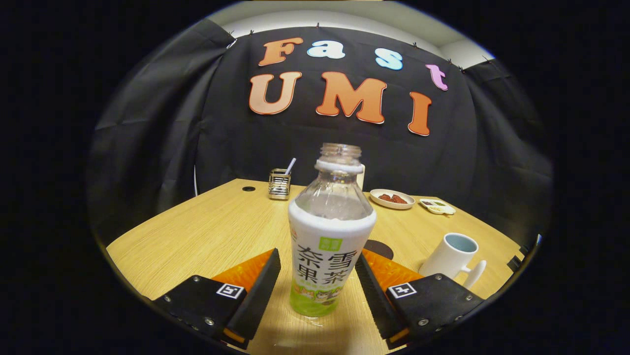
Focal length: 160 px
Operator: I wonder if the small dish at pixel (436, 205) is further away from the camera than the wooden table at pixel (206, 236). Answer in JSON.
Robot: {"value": true}
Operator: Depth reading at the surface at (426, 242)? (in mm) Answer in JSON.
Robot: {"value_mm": 318}
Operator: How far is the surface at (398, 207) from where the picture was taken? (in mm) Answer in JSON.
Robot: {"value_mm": 520}
